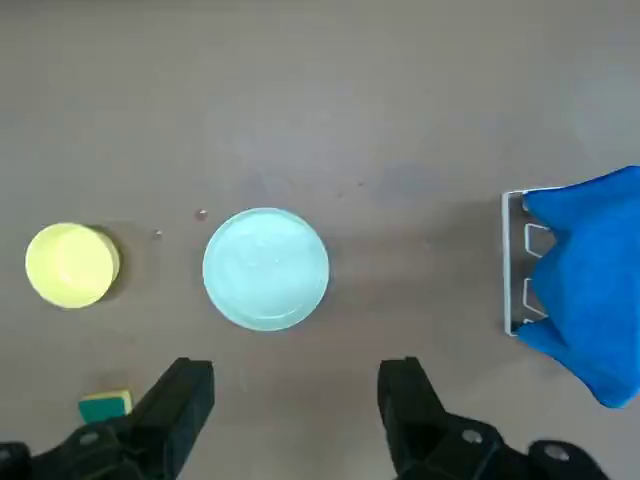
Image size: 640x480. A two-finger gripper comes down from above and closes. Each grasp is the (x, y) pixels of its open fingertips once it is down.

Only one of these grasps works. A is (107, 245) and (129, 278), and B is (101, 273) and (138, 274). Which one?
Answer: B

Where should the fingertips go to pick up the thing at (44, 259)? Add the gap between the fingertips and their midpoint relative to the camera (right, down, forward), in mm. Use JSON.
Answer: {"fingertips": [[64, 211], [76, 243]], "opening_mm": 47, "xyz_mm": [-364, -24, 552]}

